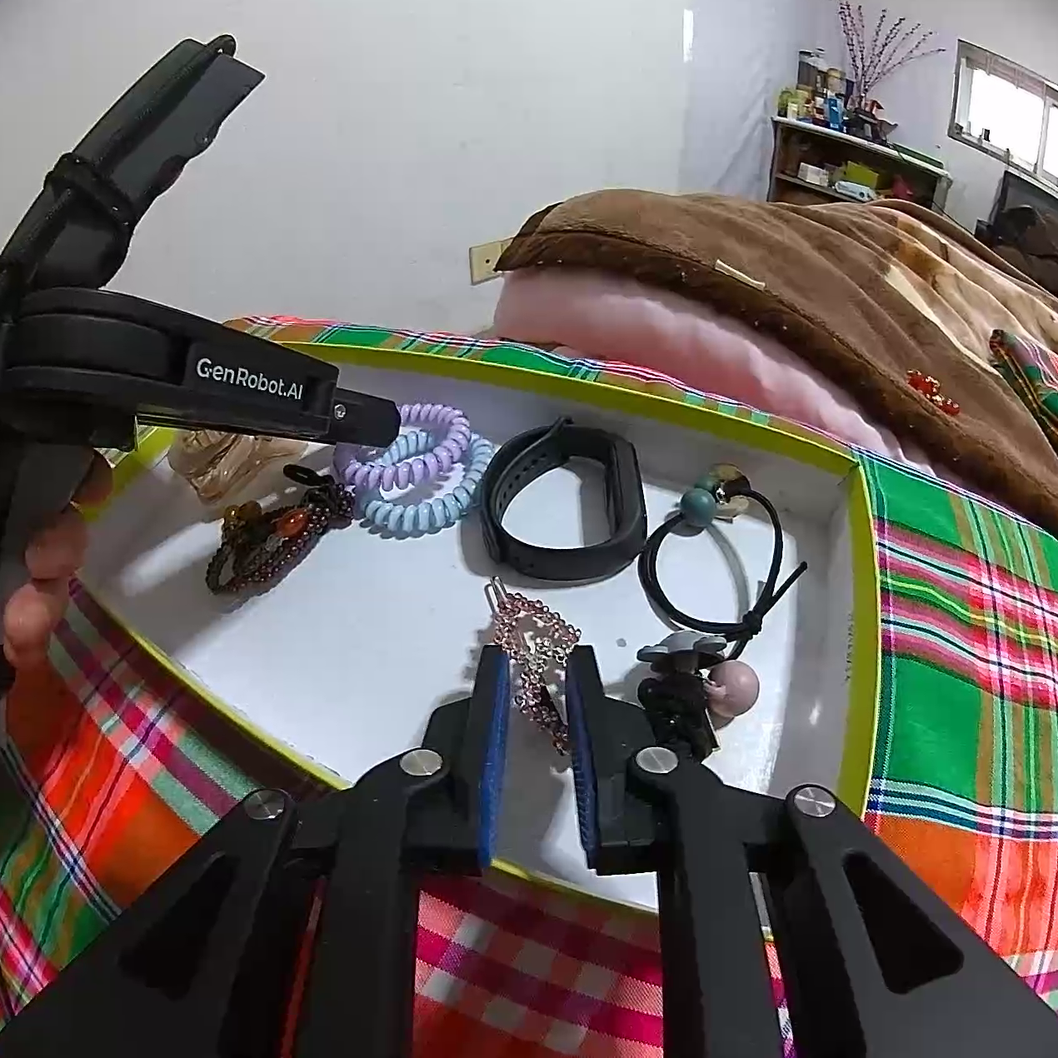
### If an editor dragged the two together until they overlapped, respecting occlusion by depth, which of the pink ball or the black wristband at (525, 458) would get covered?
The black wristband

### If the black wristband were nudged slightly to the left in the image, would the gap between it and the pink ball in the photo shrink?
No

### Scanning the image from right to left, is the pink ball passed before the black wristband?
Yes

### To touch the black wristband, would the camera have to travel farther than the pink ball is from it?
Yes

